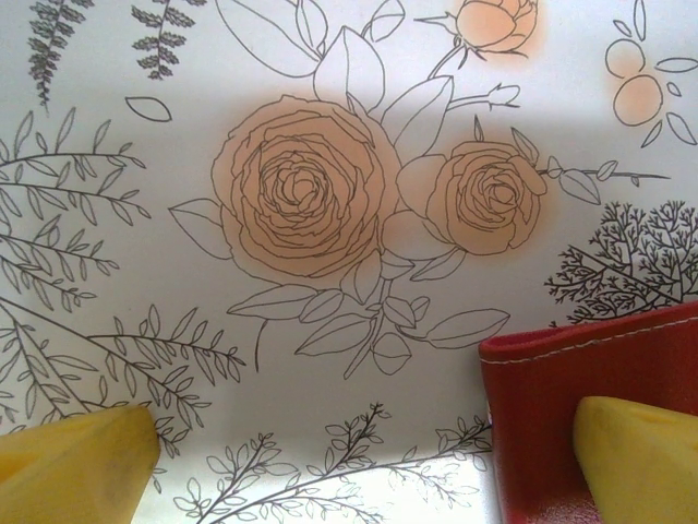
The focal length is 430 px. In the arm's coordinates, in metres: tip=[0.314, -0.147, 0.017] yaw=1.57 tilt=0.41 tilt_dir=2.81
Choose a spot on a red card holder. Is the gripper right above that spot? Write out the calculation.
Red card holder: at (640, 357)
Going straight down, the gripper lands at: (357, 409)
Offset right in the image ≈ 0.061 m
Offset up in the image ≈ 0.013 m
Image right, in the arm's axes = (cos(yaw), sin(yaw)) = (cos(1.57), sin(1.57)) = (0.001, 1.000)
Image up, in the arm's axes = (-sin(yaw), cos(yaw)) = (-1.000, 0.001)
Move = offset right × image right + offset up × image up = 0.061 × (0.001, 1.000) + 0.013 × (-1.000, 0.001) = (-0.013, 0.061) m
Goal = tip + move = (0.314, -0.147) + (-0.013, 0.061) = (0.301, -0.086) m
Distance to move = √((-0.013)² + 0.061²) = 0.062 m
Lined up (within 0.02 m)? 0.062 ≥ 0.02, so no
